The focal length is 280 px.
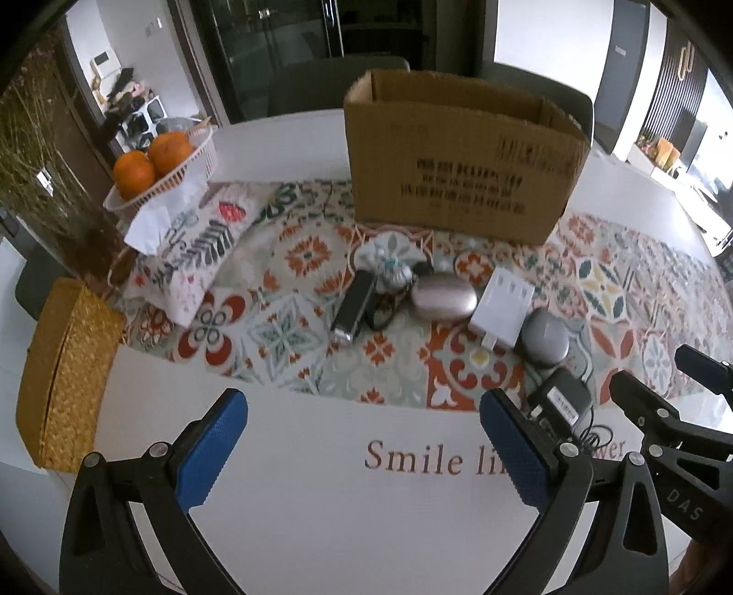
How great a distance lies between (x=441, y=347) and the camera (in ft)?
0.816

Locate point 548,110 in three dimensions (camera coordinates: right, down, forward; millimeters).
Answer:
(229, -249, 223)

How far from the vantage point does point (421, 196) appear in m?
0.271

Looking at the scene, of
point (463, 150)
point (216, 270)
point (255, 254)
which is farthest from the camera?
point (255, 254)

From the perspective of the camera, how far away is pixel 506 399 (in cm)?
9.5

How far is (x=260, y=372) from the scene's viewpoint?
0.825ft

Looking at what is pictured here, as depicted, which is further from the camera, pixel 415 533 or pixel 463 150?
pixel 463 150

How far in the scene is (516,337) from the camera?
0.748 ft

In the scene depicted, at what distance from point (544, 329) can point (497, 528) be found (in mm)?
184

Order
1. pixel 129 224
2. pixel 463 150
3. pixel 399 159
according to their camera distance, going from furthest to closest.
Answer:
pixel 129 224 → pixel 399 159 → pixel 463 150

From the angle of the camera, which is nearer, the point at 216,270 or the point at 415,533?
the point at 415,533

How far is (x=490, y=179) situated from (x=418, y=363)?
0.615 ft

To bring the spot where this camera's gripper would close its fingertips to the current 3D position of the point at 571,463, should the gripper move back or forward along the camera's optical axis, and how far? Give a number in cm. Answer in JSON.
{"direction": "back", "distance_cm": 7.6}

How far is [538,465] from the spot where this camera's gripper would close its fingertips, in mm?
87

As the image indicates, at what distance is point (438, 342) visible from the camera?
9.90 inches

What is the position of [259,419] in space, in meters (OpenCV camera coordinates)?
(-0.094, 0.099, 0.231)

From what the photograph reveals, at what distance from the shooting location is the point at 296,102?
1.802ft

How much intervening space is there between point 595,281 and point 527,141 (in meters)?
0.206

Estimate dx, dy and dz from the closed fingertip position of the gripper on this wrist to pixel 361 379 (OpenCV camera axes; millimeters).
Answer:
(-2, 25, 112)

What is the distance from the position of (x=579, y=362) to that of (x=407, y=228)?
24.6cm

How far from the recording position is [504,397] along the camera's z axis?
0.315ft

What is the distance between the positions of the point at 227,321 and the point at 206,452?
232 millimetres

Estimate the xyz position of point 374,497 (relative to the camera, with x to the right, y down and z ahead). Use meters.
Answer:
(0.009, 0.152, 0.193)

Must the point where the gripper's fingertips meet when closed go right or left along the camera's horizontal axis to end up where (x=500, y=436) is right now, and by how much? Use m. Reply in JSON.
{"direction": "right", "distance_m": 0.051}

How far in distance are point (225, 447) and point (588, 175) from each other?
25.65 inches

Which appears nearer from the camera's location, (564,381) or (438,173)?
(564,381)

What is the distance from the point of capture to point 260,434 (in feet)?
0.736
